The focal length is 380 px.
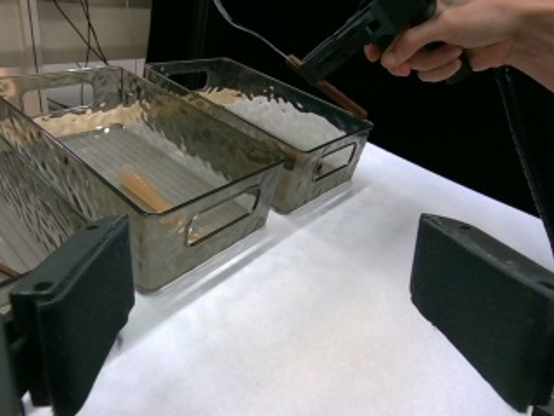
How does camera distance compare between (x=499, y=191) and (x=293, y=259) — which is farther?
(x=499, y=191)

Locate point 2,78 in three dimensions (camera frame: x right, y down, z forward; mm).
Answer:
(-265, -125, 338)

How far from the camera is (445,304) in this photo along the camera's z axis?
0.09 meters

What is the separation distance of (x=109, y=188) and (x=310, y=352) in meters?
0.18

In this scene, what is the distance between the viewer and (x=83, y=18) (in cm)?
139.4

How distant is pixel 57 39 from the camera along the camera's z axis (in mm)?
1363

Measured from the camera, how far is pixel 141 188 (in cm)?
35.5

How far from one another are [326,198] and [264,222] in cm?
10.7

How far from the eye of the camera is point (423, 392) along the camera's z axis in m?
0.27

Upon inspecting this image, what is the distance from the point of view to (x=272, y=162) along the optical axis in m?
0.34

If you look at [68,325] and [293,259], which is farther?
[293,259]

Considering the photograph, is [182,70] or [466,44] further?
[182,70]

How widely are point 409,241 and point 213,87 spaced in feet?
1.19

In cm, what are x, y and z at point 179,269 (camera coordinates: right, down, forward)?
(-7.6, 4.7, 28.4)

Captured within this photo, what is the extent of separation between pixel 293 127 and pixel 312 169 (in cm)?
16.4

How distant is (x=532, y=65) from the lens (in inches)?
13.31

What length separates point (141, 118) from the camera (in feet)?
1.48
